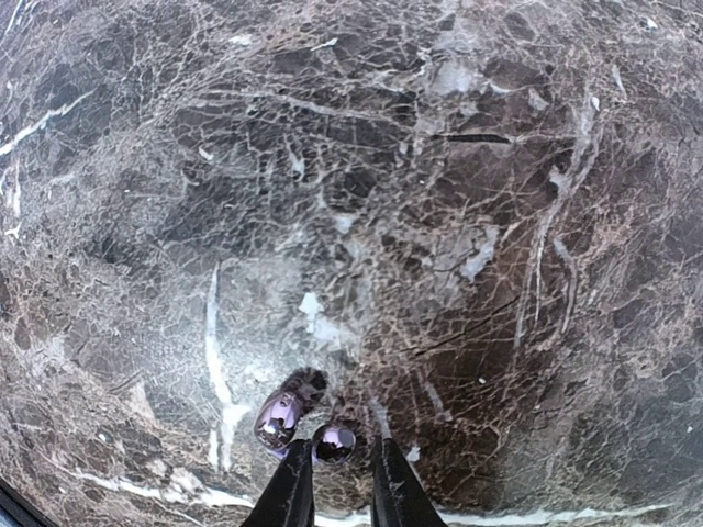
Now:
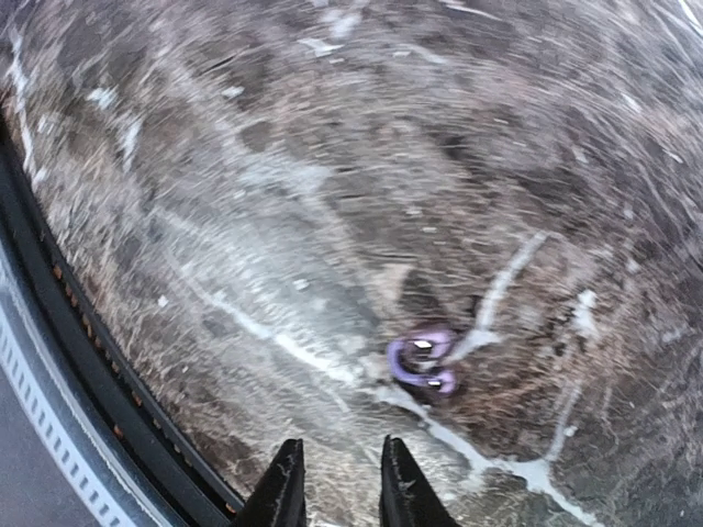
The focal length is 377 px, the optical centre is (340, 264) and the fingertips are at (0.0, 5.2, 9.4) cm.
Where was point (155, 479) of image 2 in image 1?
out of view
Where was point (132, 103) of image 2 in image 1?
out of view
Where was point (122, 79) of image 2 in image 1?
out of view
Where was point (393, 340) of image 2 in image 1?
[178, 451]
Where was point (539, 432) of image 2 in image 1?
[372, 473]
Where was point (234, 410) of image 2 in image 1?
out of view
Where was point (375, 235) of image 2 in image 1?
[110, 370]
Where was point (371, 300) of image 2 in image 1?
[143, 424]
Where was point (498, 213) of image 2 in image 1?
[167, 285]
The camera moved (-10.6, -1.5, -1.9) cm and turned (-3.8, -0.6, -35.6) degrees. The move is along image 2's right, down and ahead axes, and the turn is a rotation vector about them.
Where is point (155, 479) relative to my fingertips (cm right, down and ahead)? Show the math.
In image 1: out of view, so can't triangulate
Depth by eye: about 16.9 cm
Right of the camera: about -10.3 cm
Down from the camera: about 11.9 cm
From the fingertips = (right, down, depth) - fingertips = (-10.3, 11.9, 16.9) - (0.0, 5.2, 9.4) = (-10.3, 6.7, 7.5) cm
Between the fingers? no
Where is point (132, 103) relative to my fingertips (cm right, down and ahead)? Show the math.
In image 1: out of view, so can't triangulate
Depth by eye: about 17.5 cm
Right of the camera: about -11.6 cm
Down from the camera: about -9.0 cm
From the fingertips = (right, down, depth) - fingertips = (-11.6, -9.0, 17.5) - (0.0, 5.2, 9.4) = (-11.6, -14.2, 8.1) cm
Between the fingers? no
